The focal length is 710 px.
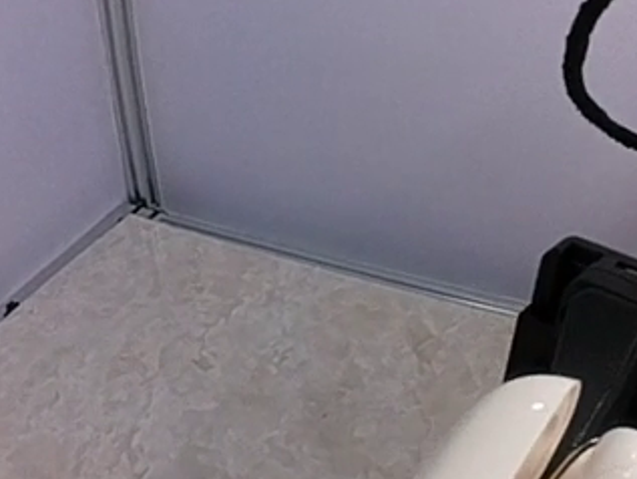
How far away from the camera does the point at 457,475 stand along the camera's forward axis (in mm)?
98

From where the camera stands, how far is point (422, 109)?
69.8 centimetres

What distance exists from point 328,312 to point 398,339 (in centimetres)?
7.8

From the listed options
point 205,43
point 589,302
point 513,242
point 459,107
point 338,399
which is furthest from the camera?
point 205,43

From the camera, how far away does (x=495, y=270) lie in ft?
2.49

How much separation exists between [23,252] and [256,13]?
376mm

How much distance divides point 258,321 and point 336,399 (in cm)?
13.1

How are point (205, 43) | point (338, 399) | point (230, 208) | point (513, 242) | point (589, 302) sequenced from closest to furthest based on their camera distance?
point (589, 302), point (338, 399), point (513, 242), point (205, 43), point (230, 208)

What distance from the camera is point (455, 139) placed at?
0.70m

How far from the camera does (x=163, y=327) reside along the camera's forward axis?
694 mm

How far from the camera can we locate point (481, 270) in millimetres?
769

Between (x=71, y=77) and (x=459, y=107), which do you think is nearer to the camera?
(x=459, y=107)

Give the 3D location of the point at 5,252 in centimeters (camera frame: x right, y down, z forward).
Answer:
(-35.3, 1.7, 74.8)

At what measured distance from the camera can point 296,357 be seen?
653 mm

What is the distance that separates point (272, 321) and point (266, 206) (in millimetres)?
207

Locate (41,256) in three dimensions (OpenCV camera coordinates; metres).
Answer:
(-0.330, 0.022, 0.802)

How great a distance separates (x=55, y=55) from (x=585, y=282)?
0.72m

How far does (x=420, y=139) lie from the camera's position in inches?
28.22

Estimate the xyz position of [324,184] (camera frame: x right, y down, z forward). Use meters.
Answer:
(0.007, -0.062, 0.805)

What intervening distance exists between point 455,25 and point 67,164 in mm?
474

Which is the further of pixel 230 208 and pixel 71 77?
pixel 230 208

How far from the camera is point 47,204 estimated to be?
795 millimetres
